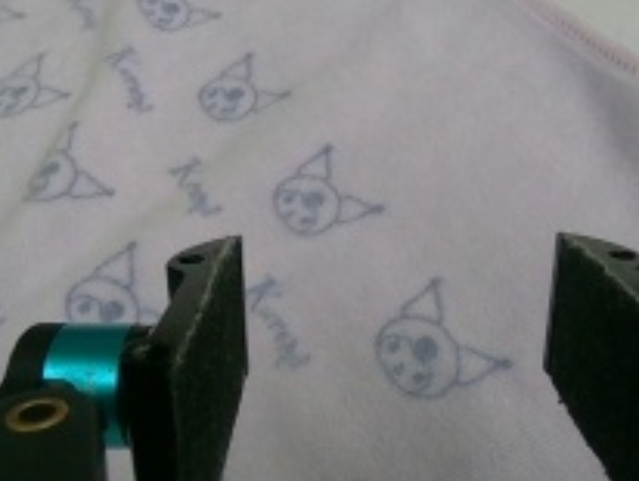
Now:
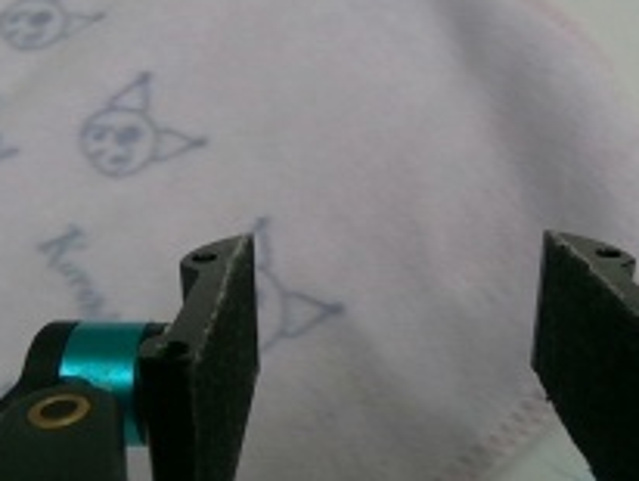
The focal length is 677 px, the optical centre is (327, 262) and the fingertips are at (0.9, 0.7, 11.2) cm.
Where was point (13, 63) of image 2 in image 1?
[213, 132]
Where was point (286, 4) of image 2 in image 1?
[451, 88]
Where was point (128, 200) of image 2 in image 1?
[317, 256]
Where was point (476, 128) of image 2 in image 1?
[629, 208]
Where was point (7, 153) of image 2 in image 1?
[213, 211]
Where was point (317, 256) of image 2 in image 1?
[486, 315]
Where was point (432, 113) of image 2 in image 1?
[588, 192]
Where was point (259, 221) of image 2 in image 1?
[431, 281]
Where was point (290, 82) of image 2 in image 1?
[456, 158]
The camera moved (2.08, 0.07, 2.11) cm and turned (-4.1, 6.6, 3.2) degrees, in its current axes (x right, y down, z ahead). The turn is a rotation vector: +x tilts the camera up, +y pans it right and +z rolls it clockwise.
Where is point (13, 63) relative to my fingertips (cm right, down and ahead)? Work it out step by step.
Match in image 1: (213, 132)
Lens distortion: small
Corrected for the turn = (213, 132) rotated by (4.1, -6.6, -3.2) degrees = (119, 86)
Disparity in x = 119 − 13 = 106 px
Pixels from centre = 119 − 327 = -208 px
Depth = (focal length × move right − pixels from centre × move ahead) / disparity = (677 × 2.08 − (-208) × 2.11) / 106 = (1408.16 − (-438.88)) / 106 = 1847.04 / 106 = 17.4 cm
Right of the camera = (x − centre x) × depth / focal length = (13 − 327) × 17.4 / 677 = -8.1 cm
Down from the camera = (y − centre y) × depth / focal length = (63 − 262) × 17.4 / 677 = -5.1 cm
Offset = (right, down, depth) − fingertips = (-8.1, -5.1, 17.4) − (0.9, 0.7, 11.2) = (-9.0, -5.8, 6.2) cm
Would the fingertips close on that exact spot? no
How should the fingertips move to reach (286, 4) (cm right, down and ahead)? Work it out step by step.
Match in image 1: (451, 88)
Lens distortion: small
Corrected for the turn = (451, 88) rotated by (4.1, -6.6, -3.2) degrees = (362, 33)
Disparity in x = 362 − 286 = 76 px
Pixels from centre = 362 − 327 = 35 px
Depth = (focal length × move right − pixels from centre × move ahead) / disparity = (677 × 2.08 − 35 × 2.11) / 76 = (1408.16 − 73.85) / 76 = 1334.31 / 76 = 17.6 cm
Right of the camera = (x − centre x) × depth / focal length = (286 − 327) × 17.6 / 677 = -1.1 cm
Down from the camera = (y − centre y) × depth / focal length = (4 − 262) × 17.6 / 677 = -6.7 cm
Offset = (right, down, depth) − fingertips = (-1.1, -6.7, 17.6) − (0.9, 0.7, 11.2) = (-2.0, -7.4, 6.4) cm
Would the fingertips close on that exact spot? no
